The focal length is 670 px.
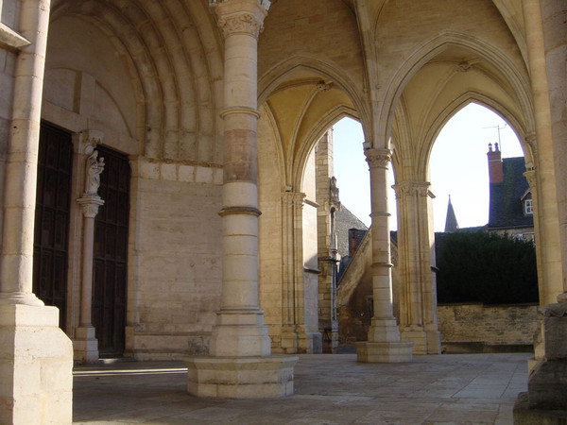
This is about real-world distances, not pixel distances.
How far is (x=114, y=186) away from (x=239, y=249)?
19.9 feet

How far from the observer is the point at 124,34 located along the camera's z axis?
13445 millimetres

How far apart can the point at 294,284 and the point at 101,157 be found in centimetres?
889

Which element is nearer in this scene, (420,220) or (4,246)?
(4,246)

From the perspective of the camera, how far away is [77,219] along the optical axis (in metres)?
12.2

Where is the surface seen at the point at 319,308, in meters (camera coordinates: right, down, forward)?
(1.28, 3.39, 23.52)

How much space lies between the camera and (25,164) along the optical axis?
564 cm

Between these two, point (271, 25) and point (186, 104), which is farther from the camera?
point (271, 25)

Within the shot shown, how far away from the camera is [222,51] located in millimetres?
13586

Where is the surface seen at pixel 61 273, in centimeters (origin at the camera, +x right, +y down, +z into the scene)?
(-396, 109, 1191)

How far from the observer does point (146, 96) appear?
13.8 m

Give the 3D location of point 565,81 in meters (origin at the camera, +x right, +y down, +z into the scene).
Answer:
(2.05, -0.95, 4.84)

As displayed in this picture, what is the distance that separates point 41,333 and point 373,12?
1209 centimetres

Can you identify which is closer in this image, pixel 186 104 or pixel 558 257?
pixel 558 257

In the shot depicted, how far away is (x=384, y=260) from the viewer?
14.5 m

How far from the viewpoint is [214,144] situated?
13.6m

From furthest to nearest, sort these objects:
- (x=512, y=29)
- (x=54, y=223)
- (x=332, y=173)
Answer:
1. (x=332, y=173)
2. (x=512, y=29)
3. (x=54, y=223)

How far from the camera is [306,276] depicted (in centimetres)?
2077

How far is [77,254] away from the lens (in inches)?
477

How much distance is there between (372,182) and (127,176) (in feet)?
17.7

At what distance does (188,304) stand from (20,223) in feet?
24.5

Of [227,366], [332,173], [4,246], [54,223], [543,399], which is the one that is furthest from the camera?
[332,173]

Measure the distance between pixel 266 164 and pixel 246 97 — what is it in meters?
12.7
